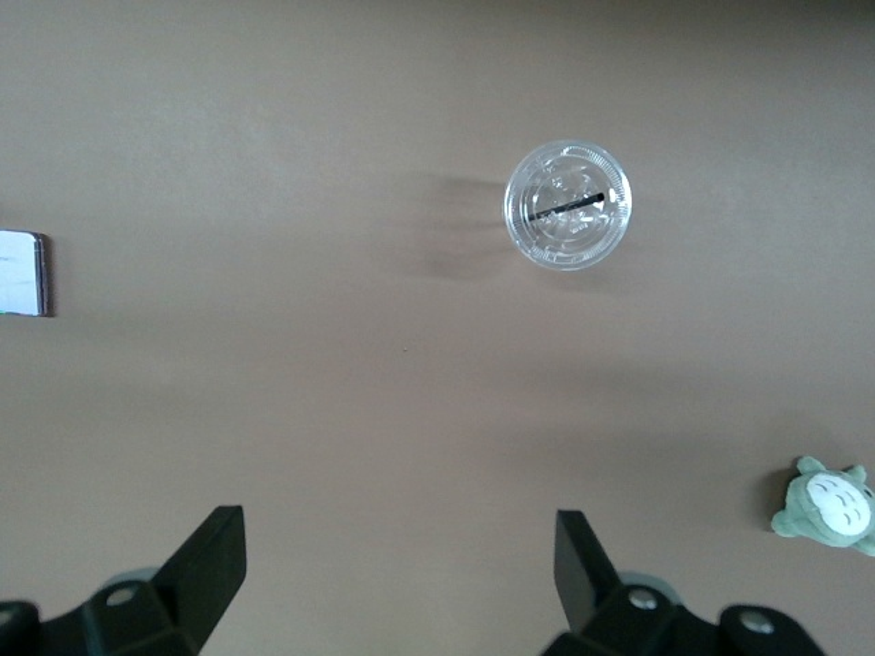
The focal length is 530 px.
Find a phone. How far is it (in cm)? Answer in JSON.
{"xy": [22, 274], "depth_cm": 53.1}
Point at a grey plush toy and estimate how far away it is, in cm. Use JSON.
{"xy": [830, 504], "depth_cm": 53.8}
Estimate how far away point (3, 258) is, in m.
0.53
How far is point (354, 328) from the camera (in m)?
0.56
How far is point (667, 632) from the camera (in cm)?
9.6
